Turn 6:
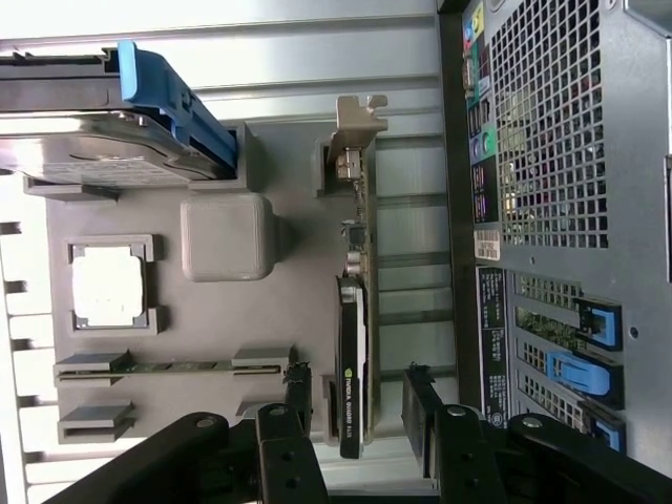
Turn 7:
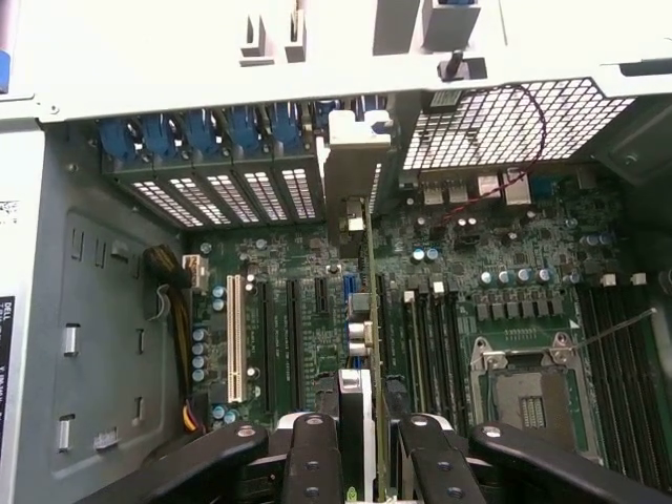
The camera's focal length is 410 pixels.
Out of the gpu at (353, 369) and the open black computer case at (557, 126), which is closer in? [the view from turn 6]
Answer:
It looks like the open black computer case is nearer.
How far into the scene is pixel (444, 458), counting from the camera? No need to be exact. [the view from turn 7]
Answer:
Pixel (444, 458) sits about 86 mm away.
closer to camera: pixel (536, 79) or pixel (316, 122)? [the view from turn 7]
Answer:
Pixel (536, 79) is nearer the lens.
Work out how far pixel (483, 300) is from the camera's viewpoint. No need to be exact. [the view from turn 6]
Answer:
Its depth is about 268 mm.
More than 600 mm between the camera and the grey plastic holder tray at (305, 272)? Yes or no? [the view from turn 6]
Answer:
No
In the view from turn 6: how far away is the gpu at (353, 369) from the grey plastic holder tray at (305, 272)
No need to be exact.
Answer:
roughly 90 mm
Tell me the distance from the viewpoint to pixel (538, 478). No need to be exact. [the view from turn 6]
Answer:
Estimated at 93 mm.
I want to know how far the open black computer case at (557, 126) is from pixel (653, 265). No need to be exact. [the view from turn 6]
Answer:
Looks like 71 mm.
